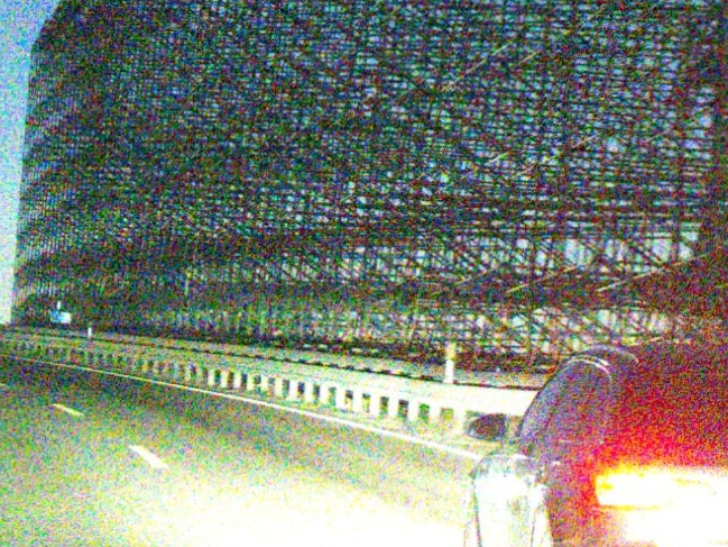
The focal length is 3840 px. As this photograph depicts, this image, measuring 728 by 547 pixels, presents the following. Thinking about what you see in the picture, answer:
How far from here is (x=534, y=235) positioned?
68124mm

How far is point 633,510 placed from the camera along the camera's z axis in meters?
14.7

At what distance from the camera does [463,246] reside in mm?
75789

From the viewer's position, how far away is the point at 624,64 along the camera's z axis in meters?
71.4

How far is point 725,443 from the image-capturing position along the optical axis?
14.9 m

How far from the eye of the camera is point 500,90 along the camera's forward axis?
76.1 m
